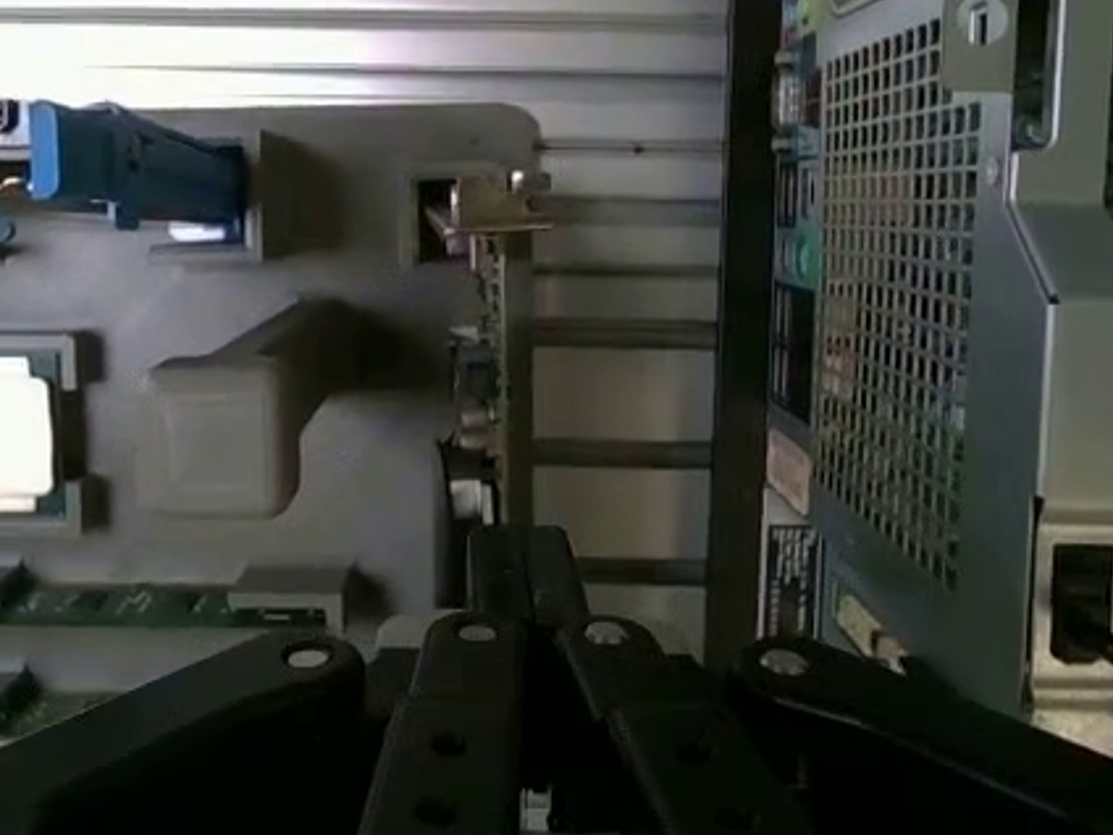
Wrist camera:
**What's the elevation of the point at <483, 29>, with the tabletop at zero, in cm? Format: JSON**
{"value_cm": 0.0}

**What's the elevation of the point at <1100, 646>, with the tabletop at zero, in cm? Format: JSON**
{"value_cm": 17.2}

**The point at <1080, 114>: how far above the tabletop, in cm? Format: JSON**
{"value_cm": 15.7}

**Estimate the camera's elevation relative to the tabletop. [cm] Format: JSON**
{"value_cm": 33.7}

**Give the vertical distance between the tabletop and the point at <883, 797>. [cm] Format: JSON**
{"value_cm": 24.6}

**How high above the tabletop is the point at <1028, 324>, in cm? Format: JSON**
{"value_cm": 16.7}

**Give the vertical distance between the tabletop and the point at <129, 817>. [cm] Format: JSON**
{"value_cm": 25.4}

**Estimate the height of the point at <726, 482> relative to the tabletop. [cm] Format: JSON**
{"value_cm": 1.7}

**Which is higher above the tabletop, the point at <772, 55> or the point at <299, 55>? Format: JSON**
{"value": "point at <772, 55>"}

